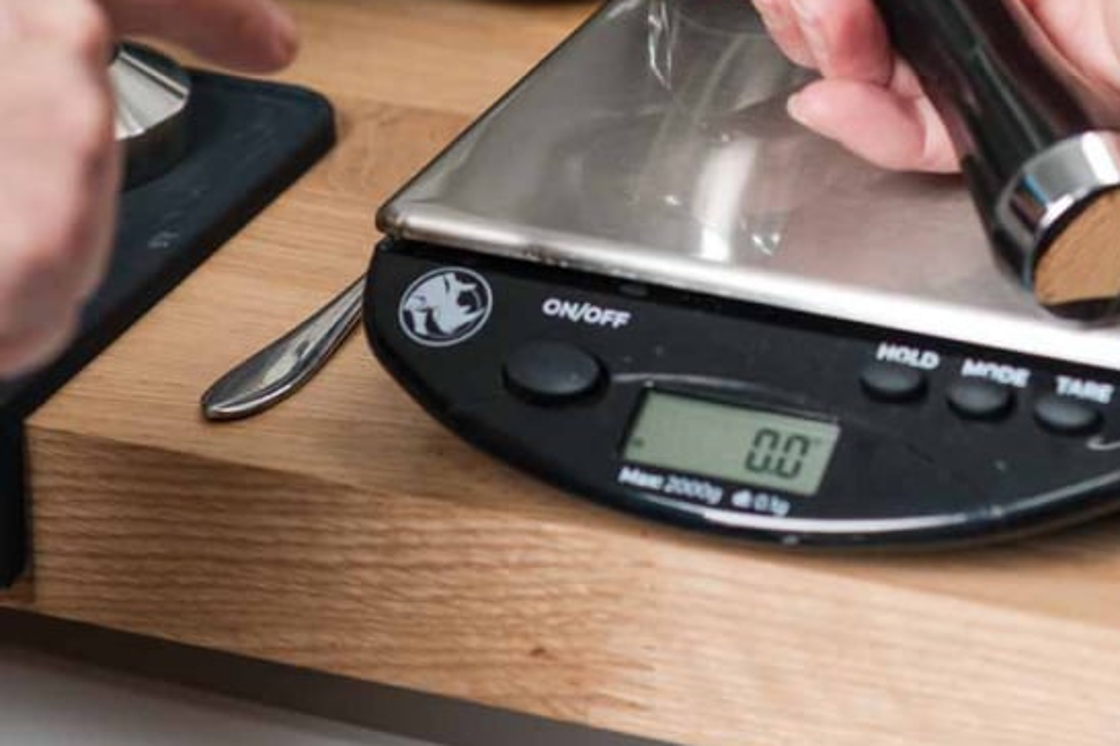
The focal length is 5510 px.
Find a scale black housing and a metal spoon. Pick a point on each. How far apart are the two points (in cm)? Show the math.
Scale black housing: pixel (827, 386), depth ~ 99.5 cm
Metal spoon: pixel (284, 361), depth ~ 104.3 cm
Gap in the image plane ~ 10.3 cm
Depth gap = 104.3 - 99.5 = 4.8 cm
Total distance = sqrt(gap in the image plane**2 + depth gap**2) = sqrt(10.3**2 + 4.8**2) = 11.4 cm
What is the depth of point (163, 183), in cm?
110.8
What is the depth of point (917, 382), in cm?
99.1
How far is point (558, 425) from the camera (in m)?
1.00
